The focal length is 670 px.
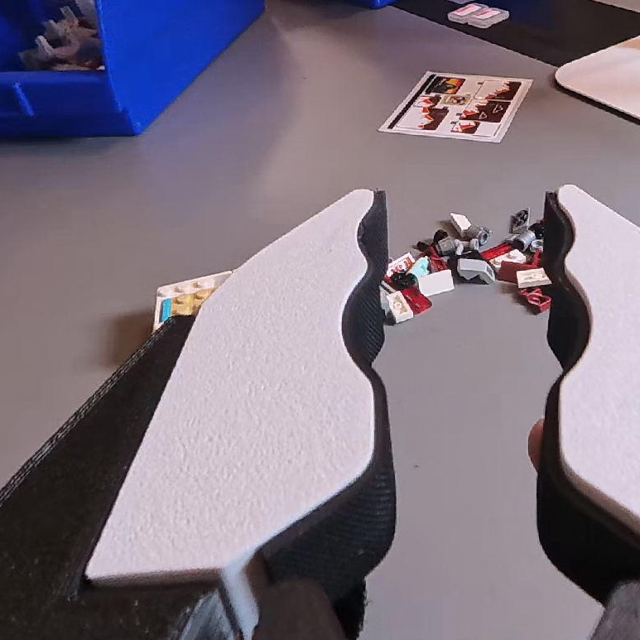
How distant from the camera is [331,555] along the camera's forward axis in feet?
0.25

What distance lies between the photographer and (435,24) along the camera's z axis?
1.854 ft

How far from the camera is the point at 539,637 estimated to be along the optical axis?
0.626 ft

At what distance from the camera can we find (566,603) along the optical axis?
195mm

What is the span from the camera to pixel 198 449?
81 mm
